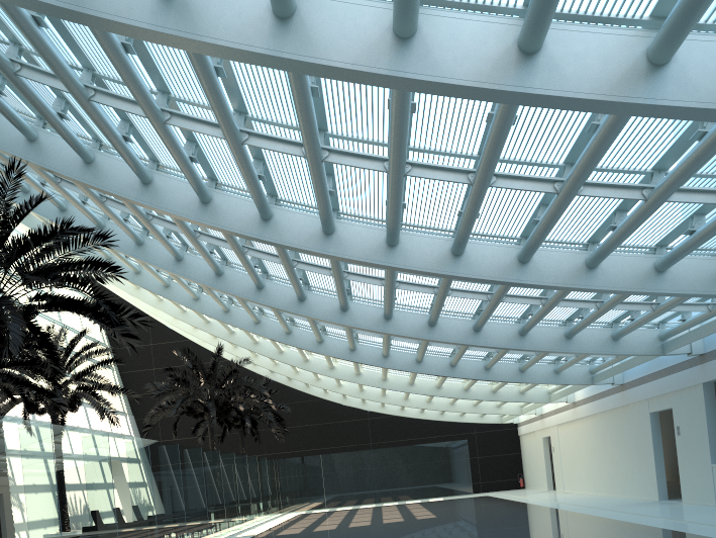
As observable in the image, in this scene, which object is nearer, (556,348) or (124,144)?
(124,144)

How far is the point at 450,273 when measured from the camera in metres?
13.3

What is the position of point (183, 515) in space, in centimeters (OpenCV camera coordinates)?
(-424, 587, 2059)

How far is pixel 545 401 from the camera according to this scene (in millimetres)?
30814

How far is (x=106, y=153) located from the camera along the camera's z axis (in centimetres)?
1382

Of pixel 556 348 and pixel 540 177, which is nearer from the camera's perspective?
pixel 540 177

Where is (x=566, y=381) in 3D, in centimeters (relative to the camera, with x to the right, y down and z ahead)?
(580, 313, 2492)

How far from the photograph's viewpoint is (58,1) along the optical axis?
7548 mm

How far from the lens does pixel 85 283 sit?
1359cm

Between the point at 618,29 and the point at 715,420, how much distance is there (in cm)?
1382

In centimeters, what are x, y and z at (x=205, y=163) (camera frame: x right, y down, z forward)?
(-218, -147, 1307)

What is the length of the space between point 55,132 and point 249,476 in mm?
20299

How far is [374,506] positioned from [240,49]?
3504 centimetres

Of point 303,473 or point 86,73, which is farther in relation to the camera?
point 303,473

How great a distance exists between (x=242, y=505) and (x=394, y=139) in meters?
22.9

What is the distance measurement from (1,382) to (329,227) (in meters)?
11.7

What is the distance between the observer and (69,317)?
39.1 metres

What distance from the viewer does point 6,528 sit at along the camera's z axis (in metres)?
10.7

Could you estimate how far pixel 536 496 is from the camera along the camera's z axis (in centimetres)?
3267

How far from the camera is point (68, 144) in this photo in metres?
13.1

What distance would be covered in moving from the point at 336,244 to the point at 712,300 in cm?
724

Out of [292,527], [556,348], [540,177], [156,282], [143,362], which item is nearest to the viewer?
[540,177]

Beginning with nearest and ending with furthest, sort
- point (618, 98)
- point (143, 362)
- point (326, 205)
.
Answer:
point (618, 98) < point (326, 205) < point (143, 362)
